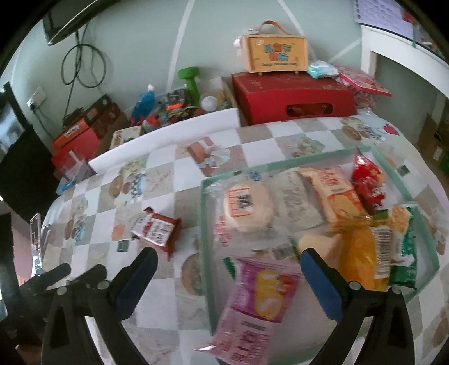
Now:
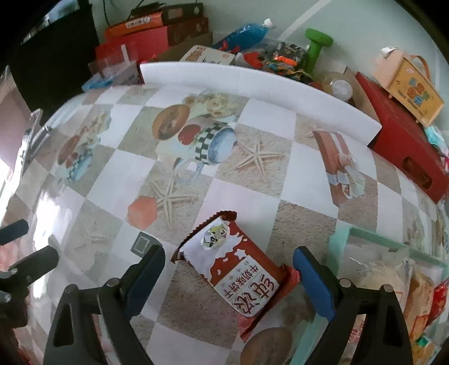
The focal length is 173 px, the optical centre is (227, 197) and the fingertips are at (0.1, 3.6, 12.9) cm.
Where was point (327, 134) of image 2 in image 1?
[196, 143]
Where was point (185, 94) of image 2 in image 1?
[118, 169]
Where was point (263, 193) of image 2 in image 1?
[166, 194]
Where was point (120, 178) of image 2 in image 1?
[103, 225]
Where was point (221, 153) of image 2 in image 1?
[142, 188]
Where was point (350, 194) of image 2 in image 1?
[216, 165]
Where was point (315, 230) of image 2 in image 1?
[197, 195]
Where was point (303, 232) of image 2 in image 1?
[191, 200]
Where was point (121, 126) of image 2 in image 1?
[94, 202]
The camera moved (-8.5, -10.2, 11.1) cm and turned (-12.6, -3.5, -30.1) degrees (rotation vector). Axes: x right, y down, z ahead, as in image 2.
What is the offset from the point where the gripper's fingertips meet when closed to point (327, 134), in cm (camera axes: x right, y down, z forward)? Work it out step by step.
In image 1: (196, 143)
Lens distortion: too large to triangulate
Estimated depth ≈ 17.3 cm
Right of the camera ≈ 12.1 cm
Down from the camera ≈ -7.6 cm
From the fingertips = (right, down, depth) − fingertips = (12.1, -7.6, 17.3) − (0.1, 3.6, 12.9) = (12.0, -11.2, 4.4) cm
Is that point where the fingertips would close? no
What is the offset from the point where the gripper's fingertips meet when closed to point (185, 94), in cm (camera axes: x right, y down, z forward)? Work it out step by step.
In image 1: (118, 169)
Lens distortion: too large to triangulate
Estimated depth ≈ 18.9 cm
Right of the camera ≈ -5.3 cm
Down from the camera ≈ -13.2 cm
From the fingertips = (right, down, depth) − fingertips = (-5.3, -13.2, 18.9) − (0.1, 3.6, 12.9) = (-5.4, -16.8, 6.0) cm
Is that point where the fingertips would close? no
